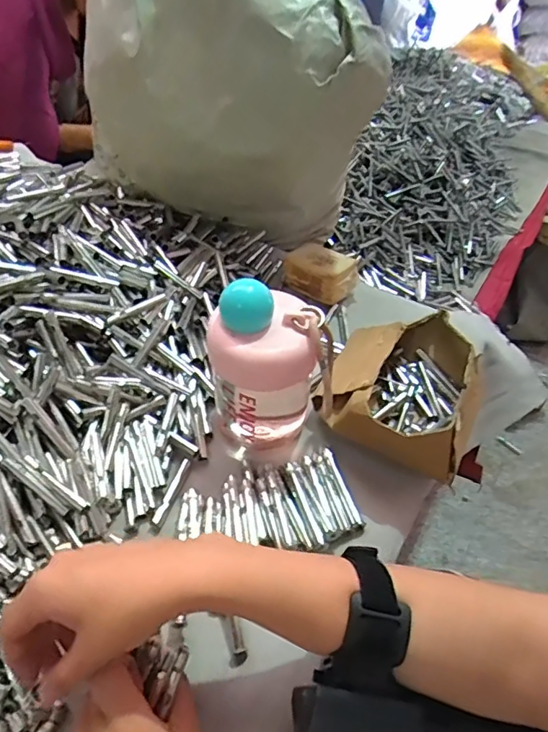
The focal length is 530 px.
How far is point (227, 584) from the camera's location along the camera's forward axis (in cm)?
28.6

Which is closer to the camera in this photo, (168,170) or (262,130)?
(262,130)

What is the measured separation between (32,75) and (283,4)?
0.92 meters

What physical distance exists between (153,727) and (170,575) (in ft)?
0.29

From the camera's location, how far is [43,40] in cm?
113.9

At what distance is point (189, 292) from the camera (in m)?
0.60

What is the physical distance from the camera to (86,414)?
477 mm

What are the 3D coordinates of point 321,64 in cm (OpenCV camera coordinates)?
(4.4, -27.4, 48.2)

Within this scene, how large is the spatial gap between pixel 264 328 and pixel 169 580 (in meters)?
0.21

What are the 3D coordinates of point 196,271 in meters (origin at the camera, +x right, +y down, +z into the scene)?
(-0.092, -0.112, 0.627)

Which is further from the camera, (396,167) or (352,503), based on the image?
(396,167)

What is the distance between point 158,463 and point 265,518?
106 mm

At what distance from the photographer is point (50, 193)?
2.064 feet

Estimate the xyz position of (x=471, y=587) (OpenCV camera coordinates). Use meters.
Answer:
(0.122, 0.136, 0.326)

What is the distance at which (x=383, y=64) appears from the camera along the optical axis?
1.692ft

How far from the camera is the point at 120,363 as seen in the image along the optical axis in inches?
19.80

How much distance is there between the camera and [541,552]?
1.16m

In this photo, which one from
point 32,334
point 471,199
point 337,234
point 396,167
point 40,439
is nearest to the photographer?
point 40,439

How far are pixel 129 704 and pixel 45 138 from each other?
1265 millimetres

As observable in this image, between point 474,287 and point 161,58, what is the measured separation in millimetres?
792

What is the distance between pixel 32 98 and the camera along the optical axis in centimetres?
118.3

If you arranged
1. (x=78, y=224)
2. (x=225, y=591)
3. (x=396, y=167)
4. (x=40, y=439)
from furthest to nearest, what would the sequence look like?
(x=396, y=167), (x=78, y=224), (x=40, y=439), (x=225, y=591)

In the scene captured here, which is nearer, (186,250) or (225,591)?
(225,591)
